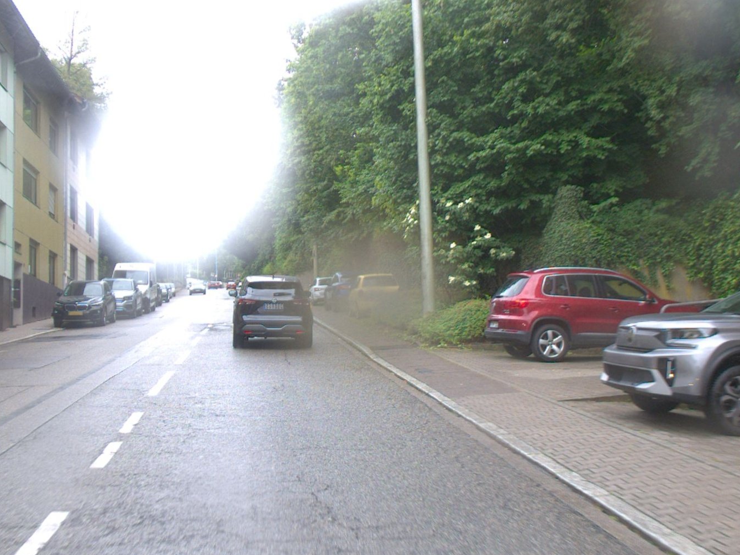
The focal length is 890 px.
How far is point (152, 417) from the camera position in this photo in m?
10.1

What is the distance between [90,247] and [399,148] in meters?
28.9

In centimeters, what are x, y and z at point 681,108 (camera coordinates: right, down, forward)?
(669, -347, 1949)

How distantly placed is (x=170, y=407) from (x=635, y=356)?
18.0 feet

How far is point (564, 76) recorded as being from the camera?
20.7 metres

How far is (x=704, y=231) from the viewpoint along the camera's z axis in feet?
66.2

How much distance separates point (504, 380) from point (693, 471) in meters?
6.57

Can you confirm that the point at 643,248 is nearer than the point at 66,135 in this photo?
Yes

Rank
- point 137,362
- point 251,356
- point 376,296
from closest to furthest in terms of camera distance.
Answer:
point 137,362, point 251,356, point 376,296

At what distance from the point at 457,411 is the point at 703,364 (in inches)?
121

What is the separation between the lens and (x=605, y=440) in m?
8.52

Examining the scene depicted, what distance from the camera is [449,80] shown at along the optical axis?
21.4 meters

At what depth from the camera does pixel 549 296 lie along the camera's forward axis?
16435mm

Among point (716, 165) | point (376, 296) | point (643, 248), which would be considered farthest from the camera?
point (376, 296)

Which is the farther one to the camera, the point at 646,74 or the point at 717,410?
the point at 646,74

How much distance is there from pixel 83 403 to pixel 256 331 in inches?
324

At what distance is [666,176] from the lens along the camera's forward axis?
22683mm

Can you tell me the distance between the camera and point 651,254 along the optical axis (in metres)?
20.2

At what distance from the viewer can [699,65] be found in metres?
19.7

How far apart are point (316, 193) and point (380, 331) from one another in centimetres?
2827

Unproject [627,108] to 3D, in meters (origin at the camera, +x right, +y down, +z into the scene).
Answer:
(5.78, -3.63, 20.30)

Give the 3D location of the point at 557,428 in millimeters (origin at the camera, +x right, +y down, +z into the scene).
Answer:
(1940, 1489, 9354)

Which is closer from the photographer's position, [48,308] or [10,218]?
[10,218]
